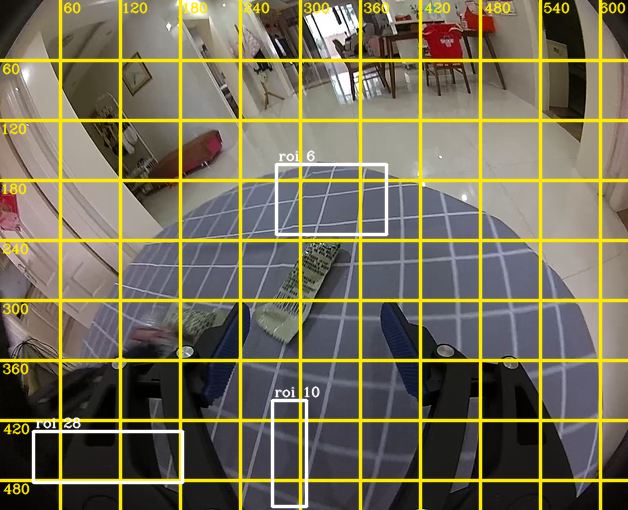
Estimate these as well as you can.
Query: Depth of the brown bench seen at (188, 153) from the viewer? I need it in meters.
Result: 2.60 m
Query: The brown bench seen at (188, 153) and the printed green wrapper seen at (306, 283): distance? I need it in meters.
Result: 3.13 m
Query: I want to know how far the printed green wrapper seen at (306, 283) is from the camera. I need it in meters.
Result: 0.16 m
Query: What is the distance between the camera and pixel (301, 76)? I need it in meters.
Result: 3.82 m
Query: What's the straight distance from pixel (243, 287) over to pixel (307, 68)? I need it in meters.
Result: 5.02 m
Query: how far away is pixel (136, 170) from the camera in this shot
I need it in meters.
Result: 2.77 m
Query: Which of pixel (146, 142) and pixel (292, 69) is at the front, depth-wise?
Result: pixel (146, 142)
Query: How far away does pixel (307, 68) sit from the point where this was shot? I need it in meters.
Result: 3.84 m
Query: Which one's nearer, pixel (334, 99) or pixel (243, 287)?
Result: pixel (243, 287)
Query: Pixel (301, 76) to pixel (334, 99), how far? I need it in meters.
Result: 1.75 m
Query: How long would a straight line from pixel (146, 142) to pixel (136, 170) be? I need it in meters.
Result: 0.44 m
